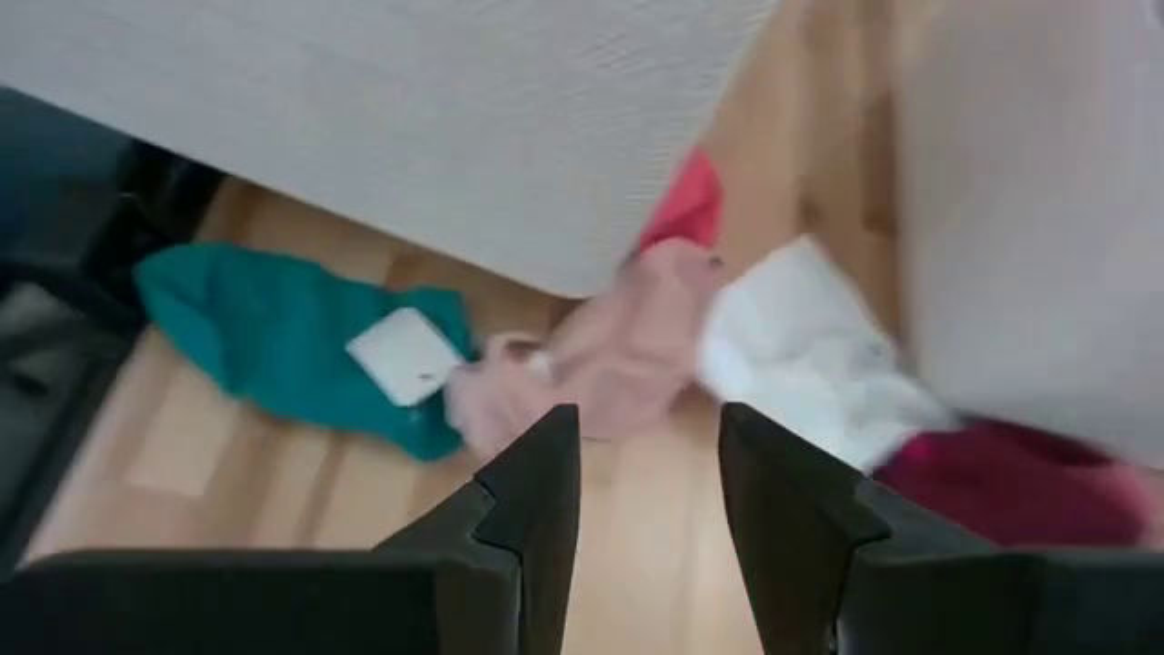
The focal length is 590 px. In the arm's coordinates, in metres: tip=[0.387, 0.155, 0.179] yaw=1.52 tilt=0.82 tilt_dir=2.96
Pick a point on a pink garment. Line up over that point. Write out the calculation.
Pink garment: at (610, 355)
Where the gripper would land: (556, 543)
Offset right in the picture ~ 0.022 m
Offset up in the picture ~ 0.085 m
Picture right, in the arm's axes = (cos(yaw), sin(yaw)) = (cos(1.52), sin(1.52)) = (0.051, 0.999)
Picture up, in the arm's axes = (-sin(yaw), cos(yaw)) = (-0.999, 0.051)
Move = offset right * picture right + offset up * picture up = 0.022 * (0.051, 0.999) + 0.085 * (-0.999, 0.051) = (-0.084, 0.026) m
New position = tip + move = (0.387, 0.155) + (-0.084, 0.026) = (0.303, 0.181) m
Length of the move = sqrt((-0.084)**2 + 0.026**2) = 0.088 m
Lined up already (within 0.02 m)? 0.088 >= 0.02, so no
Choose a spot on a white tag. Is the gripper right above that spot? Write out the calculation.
White tag: at (406, 355)
Where the gripper would land: (556, 543)
Offset right in the picture ~ -0.073 m
Offset up in the picture ~ 0.078 m
Picture right, in the arm's axes = (cos(yaw), sin(yaw)) = (cos(1.52), sin(1.52)) = (0.051, 0.999)
Picture up, in the arm's axes = (-sin(yaw), cos(yaw)) = (-0.999, 0.051)
Move = offset right * picture right + offset up * picture up = -0.073 * (0.051, 0.999) + 0.078 * (-0.999, 0.051) = (-0.082, -0.069) m
New position = tip + move = (0.387, 0.155) + (-0.082, -0.069) = (0.305, 0.086) m
Length of the move = sqrt((-0.082)**2 + (-0.069)**2) = 0.107 m
Lined up (within 0.02 m)? 0.107 >= 0.02, so no
